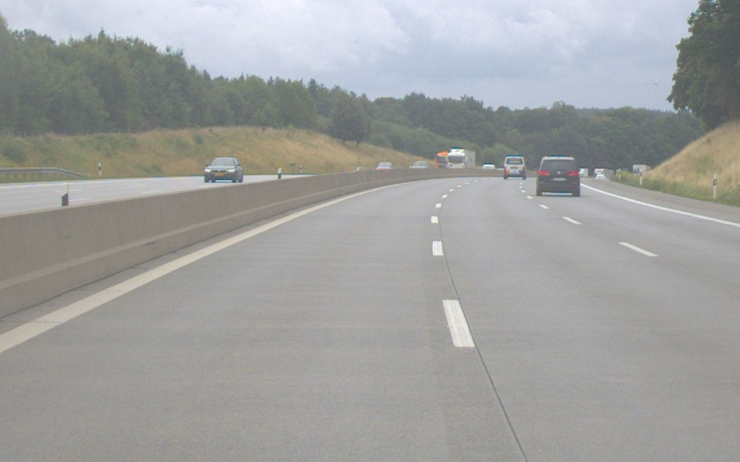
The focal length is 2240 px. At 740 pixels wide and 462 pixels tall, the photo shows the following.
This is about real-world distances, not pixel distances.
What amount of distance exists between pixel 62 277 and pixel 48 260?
1.20ft

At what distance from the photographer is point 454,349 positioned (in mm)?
17737

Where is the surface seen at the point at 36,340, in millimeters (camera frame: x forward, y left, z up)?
(18194, 2683, -871)

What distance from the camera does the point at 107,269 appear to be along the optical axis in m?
26.5

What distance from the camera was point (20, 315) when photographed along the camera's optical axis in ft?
68.2

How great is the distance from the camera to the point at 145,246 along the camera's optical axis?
1194 inches

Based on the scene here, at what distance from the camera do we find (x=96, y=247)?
2609 cm

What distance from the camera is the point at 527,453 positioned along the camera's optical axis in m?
11.7

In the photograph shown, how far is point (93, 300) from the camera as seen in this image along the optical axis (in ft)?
74.8

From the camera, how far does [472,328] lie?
64.6 ft

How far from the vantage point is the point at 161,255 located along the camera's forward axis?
31.5 m

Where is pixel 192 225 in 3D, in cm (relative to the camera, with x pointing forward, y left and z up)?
(3635, 287, 10)

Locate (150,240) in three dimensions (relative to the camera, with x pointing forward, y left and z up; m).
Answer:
(31.13, 3.03, -0.12)
